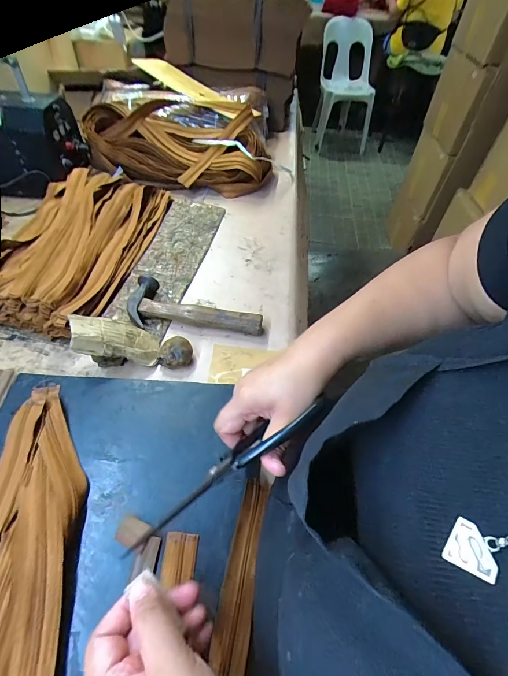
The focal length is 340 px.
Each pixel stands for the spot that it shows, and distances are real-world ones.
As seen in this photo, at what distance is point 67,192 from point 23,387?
0.410 metres

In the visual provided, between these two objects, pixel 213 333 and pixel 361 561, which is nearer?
pixel 361 561

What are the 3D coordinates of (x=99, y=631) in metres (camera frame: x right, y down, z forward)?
(-0.103, 0.196, 0.226)

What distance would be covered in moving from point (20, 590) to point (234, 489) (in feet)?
0.627

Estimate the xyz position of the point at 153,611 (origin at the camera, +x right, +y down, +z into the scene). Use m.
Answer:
(-0.066, 0.179, 0.222)

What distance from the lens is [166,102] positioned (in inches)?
29.31

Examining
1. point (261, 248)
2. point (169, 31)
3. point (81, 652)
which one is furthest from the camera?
point (169, 31)

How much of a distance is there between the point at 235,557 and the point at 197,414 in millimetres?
151

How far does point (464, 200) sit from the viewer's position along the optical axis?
1.306 metres

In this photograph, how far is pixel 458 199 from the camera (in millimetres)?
1332

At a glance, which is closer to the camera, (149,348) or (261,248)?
(149,348)

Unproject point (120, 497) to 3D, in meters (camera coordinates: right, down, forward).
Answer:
(-0.135, 0.161, 0.343)

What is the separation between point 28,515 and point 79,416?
0.362ft

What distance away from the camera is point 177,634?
0.213 metres

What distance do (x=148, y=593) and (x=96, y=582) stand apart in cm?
10.4

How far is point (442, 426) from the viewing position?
7.21 inches

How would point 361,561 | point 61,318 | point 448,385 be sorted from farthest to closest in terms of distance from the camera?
1. point 61,318
2. point 448,385
3. point 361,561

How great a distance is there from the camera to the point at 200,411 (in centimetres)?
40.4

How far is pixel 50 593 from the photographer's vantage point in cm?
28.2

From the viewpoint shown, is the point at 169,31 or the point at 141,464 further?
the point at 169,31

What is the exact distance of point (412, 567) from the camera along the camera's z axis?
0.517 ft

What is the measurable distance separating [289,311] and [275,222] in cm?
23.6

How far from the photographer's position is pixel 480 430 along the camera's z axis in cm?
17.1
